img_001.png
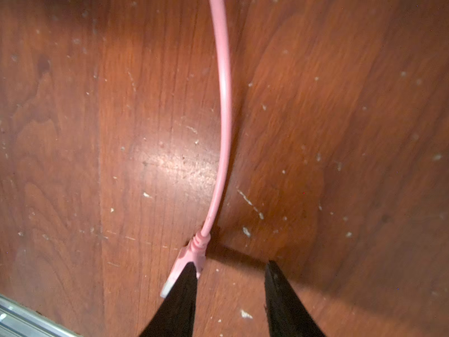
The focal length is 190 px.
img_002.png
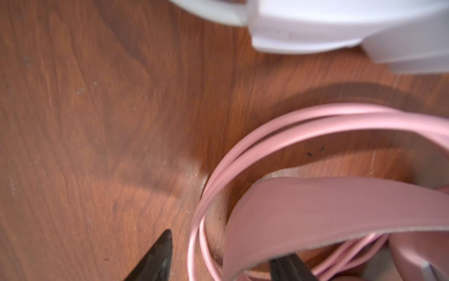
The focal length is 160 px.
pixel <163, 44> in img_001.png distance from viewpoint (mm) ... 78
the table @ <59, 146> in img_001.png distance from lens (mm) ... 111
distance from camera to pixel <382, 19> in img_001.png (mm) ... 58
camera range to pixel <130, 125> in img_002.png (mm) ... 95
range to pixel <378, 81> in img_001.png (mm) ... 63
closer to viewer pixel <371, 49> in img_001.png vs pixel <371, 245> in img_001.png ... pixel <371, 49> in img_001.png
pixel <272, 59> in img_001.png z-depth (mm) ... 69
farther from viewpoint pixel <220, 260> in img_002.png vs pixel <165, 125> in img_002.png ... pixel <220, 260> in img_002.png
